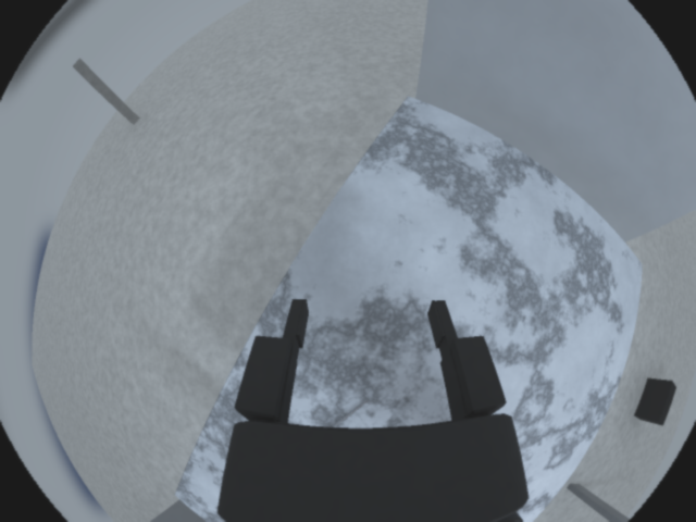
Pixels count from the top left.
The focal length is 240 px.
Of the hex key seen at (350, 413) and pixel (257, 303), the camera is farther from pixel (257, 303).
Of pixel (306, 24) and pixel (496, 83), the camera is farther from pixel (306, 24).
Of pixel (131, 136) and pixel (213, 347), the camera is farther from pixel (131, 136).
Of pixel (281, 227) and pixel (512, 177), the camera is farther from pixel (281, 227).
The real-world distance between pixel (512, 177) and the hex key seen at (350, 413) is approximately 14.2in.
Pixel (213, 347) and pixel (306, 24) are 115.4in apart.
